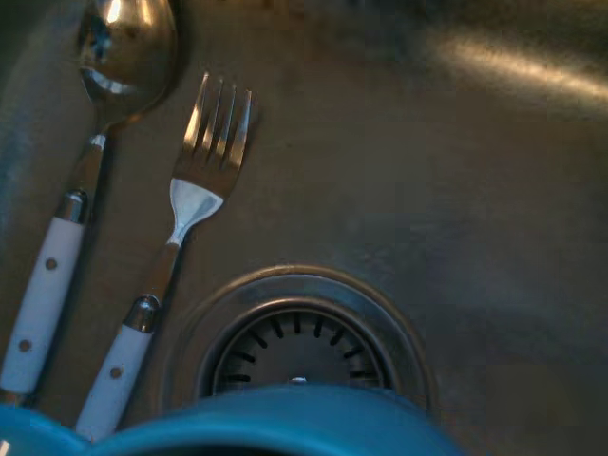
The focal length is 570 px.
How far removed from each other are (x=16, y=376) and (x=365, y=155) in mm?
172

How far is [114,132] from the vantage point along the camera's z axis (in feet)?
0.82

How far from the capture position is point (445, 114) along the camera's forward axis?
238 mm

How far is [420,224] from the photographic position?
23.8 centimetres

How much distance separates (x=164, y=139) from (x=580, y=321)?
189 mm

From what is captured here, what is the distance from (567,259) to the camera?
9.19 inches

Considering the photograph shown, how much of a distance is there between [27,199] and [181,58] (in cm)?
9.3

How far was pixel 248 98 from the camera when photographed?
24.5cm

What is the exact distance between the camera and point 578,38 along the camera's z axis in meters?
0.23

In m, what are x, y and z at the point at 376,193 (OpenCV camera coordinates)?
(0.027, -0.016, 0.240)

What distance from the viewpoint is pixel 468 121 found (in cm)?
23.7

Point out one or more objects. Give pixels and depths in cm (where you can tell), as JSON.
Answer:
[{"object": "spoon", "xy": [123, 47], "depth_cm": 23.5}, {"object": "drain", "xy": [299, 347]}, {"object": "fork", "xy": [204, 180], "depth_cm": 24.5}]

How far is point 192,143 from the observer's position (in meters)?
0.25

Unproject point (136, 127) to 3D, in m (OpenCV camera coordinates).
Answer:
(-0.077, -0.045, 0.249)

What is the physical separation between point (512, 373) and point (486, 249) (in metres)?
0.05
